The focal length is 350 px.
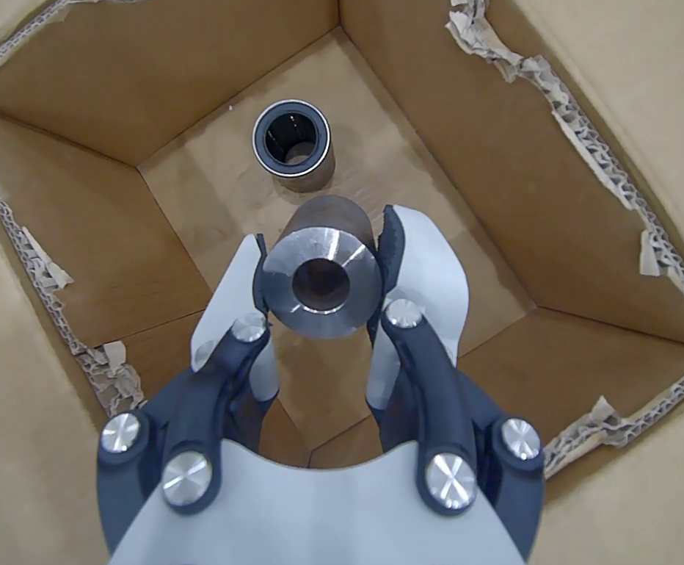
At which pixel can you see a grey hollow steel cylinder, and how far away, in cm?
(321, 286), 10.4 cm

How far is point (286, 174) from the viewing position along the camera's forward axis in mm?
214

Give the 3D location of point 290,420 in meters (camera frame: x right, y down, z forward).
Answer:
(-0.043, 0.110, 0.291)

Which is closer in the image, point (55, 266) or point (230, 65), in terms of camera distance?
point (55, 266)

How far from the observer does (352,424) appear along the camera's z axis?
29.3 cm

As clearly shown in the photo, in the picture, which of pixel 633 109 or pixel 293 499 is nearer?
pixel 293 499

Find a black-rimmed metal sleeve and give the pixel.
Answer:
[293,147]

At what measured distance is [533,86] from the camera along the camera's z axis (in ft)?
0.43

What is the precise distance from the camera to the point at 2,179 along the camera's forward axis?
0.15 meters

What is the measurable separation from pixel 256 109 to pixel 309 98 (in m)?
0.05

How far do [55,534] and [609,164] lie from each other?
27.9 cm

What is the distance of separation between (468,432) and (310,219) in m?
0.07

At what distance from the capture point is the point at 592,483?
0.14 m

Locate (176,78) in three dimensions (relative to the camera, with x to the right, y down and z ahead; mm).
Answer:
(-116, -140, 220)

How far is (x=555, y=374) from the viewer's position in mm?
193

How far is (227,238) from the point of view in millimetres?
287

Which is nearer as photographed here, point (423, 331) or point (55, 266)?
point (423, 331)

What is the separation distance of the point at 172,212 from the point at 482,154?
0.808 ft

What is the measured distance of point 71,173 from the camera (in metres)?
0.20
